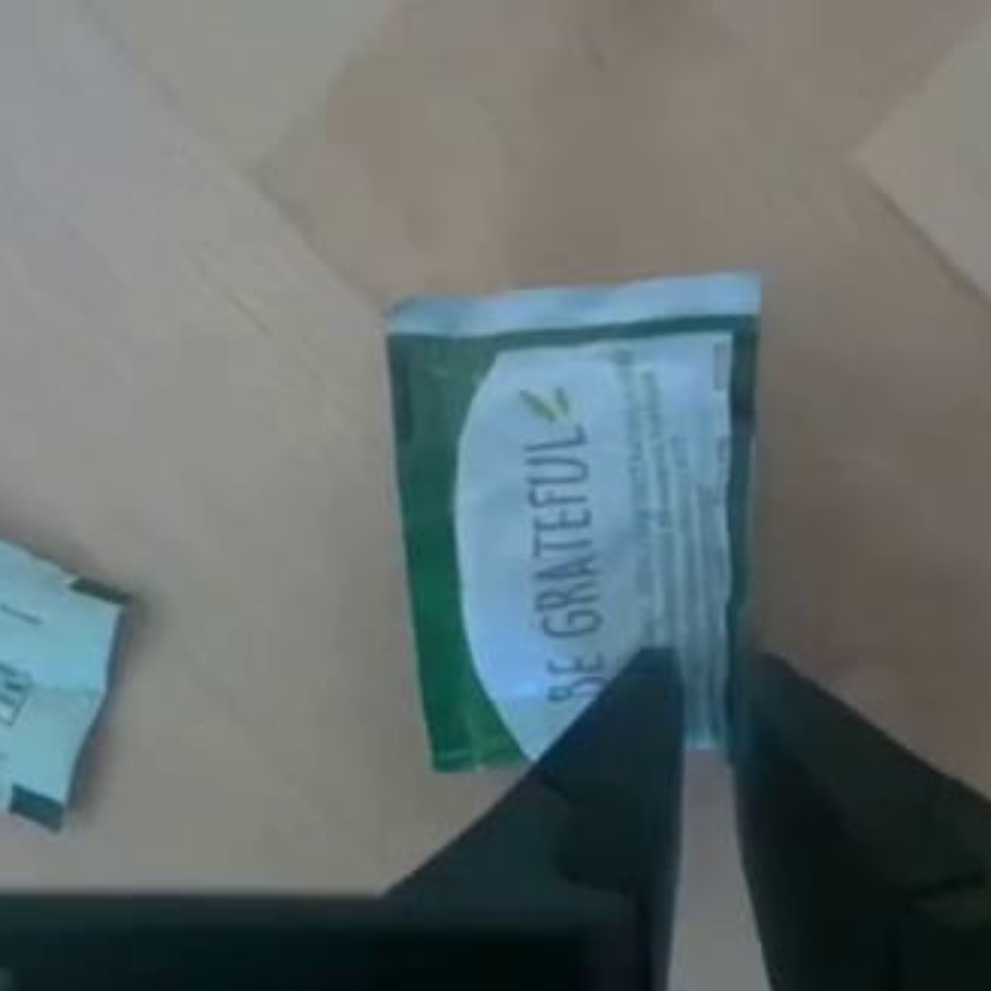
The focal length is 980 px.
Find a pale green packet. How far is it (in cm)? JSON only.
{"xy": [572, 388], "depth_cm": 9.9}
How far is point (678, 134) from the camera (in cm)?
10.1
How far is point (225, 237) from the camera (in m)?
0.108
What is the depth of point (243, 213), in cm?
10.7
